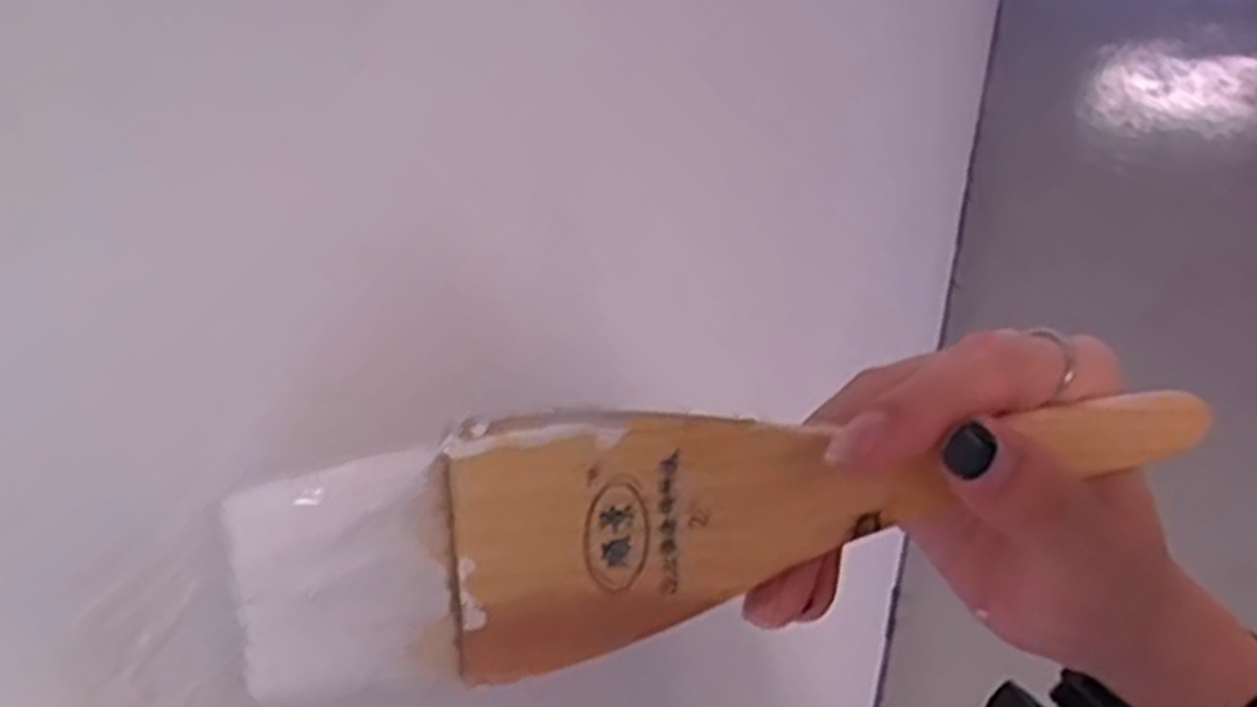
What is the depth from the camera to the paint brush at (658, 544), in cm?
21.3
